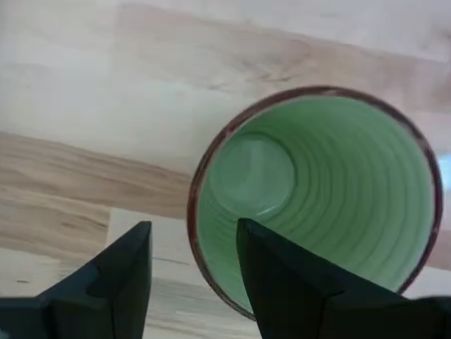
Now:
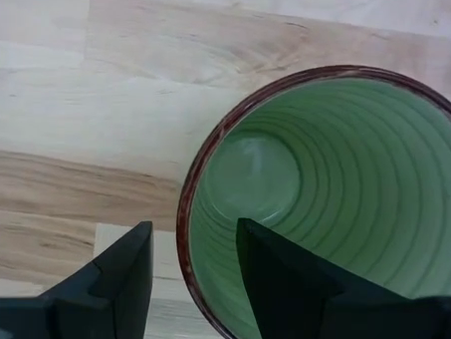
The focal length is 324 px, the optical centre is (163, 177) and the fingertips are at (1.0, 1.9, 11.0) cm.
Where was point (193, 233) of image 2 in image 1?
[201, 222]
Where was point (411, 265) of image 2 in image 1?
[378, 253]
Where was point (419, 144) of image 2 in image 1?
[388, 152]
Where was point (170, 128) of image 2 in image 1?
[183, 127]
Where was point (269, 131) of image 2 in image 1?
[270, 134]
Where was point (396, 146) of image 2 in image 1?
[372, 153]
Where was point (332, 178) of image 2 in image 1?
[321, 181]
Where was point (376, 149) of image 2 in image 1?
[357, 155]
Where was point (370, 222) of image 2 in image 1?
[351, 218]
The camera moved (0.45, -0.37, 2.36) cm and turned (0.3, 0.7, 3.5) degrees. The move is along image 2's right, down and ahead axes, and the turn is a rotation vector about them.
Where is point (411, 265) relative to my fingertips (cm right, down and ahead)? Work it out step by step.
In image 1: (378, 253)
Lens distortion: small
Without the rotation = (378, 253) rotated by (-0.3, -0.7, -3.5) degrees = (377, 241)
Shift in x = 377 - 411 = -34 px
Pixels from centre = 377 - 163 = 214 px
Depth = (focal length × move right - pixels from centre × move ahead) / shift = (324 × 0.45 - 214 × 2.36) / (-34) = (145.8 - 505.04) / (-34) = -359.24 / (-34) = 10.6 cm
Right of the camera = (x - centre x) × depth / focal length = (411 - 163) × 10.6 / 324 = 8.1 cm
Down from the camera = (y - centre y) × depth / focal length = (265 - 177) × 10.6 / 324 = 2.9 cm
From the fingertips = (right, down, depth) - fingertips = (8.1, 2.9, 10.6) - (1.0, 1.9, 11.0) = (7.1, 1.0, -0.4) cm
Between the fingers? no
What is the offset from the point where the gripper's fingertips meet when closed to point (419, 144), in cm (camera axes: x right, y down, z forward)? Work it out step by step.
In image 1: (388, 152)
Lens distortion: small
Without the rotation = (388, 152) rotated by (-0.3, -0.7, -3.5) degrees = (380, 140)
Shift in x = 380 - 419 = -39 px
Pixels from centre = 380 - 163 = 217 px
Depth = (focal length × move right - pixels from centre × move ahead) / shift = (324 × 0.45 - 217 × 2.36) / (-39) = (145.8 - 512.12) / (-39) = -366.32 / (-39) = 9.4 cm
Right of the camera = (x - centre x) × depth / focal length = (419 - 163) × 9.4 / 324 = 7.4 cm
Down from the camera = (y - centre y) × depth / focal length = (144 - 177) × 9.4 / 324 = -1.0 cm
From the fingertips = (right, down, depth) - fingertips = (7.4, -1.0, 9.4) - (1.0, 1.9, 11.0) = (6.4, -2.9, -1.6) cm
Between the fingers? no
